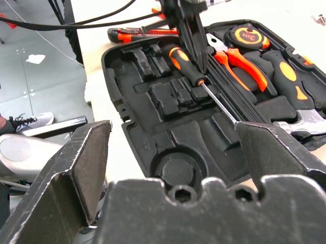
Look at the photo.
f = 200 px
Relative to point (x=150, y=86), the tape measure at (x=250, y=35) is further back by 58mm.
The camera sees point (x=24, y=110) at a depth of 1129mm.
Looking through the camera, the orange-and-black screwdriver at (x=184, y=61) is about 286mm away.
